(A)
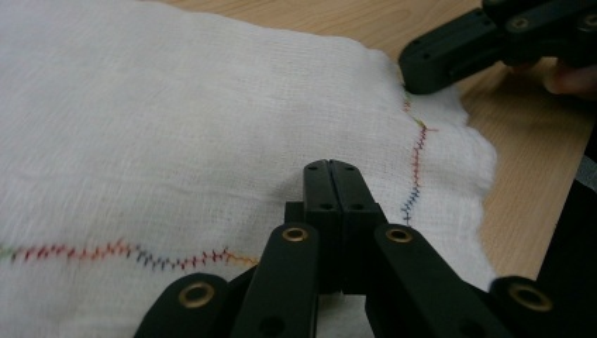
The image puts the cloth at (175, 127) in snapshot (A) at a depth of 0.12 m.
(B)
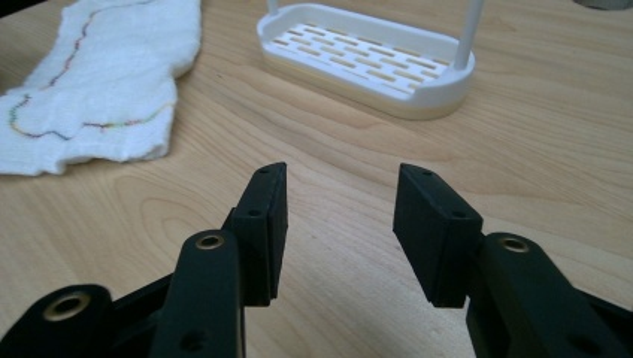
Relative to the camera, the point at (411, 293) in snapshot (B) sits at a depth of 0.14 m.
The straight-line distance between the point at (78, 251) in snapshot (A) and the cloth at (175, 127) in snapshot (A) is 0.05 m.
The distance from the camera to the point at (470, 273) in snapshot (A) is 0.10 m.
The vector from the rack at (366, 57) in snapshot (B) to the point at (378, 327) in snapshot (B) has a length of 0.18 m.
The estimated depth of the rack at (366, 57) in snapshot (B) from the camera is 0.23 m.
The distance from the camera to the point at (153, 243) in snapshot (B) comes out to 0.17 m.
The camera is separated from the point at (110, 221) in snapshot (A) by 0.10 m.
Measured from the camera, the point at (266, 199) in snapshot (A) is 0.10 m away.
